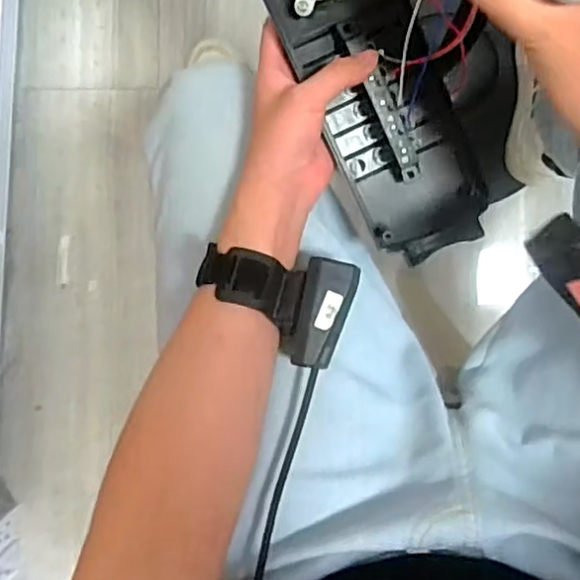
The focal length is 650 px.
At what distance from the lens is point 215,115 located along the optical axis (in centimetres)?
45.6

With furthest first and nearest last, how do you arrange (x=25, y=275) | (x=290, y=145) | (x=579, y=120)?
(x=25, y=275)
(x=290, y=145)
(x=579, y=120)

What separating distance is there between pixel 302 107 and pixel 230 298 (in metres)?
0.127

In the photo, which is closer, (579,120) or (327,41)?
(579,120)

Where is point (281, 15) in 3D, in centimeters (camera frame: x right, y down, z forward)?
(-0.6, -18.9, 43.0)

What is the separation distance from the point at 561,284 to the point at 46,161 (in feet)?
2.914

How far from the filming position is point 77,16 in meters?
0.996

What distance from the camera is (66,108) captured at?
1.013m

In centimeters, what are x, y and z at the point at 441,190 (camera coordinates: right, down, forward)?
(11.1, -7.3, 46.6)

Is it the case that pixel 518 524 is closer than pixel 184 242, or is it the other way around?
pixel 518 524

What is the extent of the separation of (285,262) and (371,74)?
0.138 metres

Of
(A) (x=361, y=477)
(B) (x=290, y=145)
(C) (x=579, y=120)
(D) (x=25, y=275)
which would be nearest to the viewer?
(C) (x=579, y=120)

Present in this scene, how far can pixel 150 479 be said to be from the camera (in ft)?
1.191

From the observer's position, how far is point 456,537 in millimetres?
404

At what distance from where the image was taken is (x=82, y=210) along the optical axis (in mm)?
1043

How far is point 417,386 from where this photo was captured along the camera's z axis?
482 mm

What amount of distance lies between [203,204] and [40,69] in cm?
68.6

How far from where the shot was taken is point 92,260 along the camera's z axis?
104.2 cm

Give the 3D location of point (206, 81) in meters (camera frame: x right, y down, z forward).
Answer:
(-0.060, -0.151, 0.459)

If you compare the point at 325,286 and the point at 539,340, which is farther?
the point at 539,340

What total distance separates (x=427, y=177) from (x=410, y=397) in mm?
159

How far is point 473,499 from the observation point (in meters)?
0.413

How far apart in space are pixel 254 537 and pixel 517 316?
9.70 inches
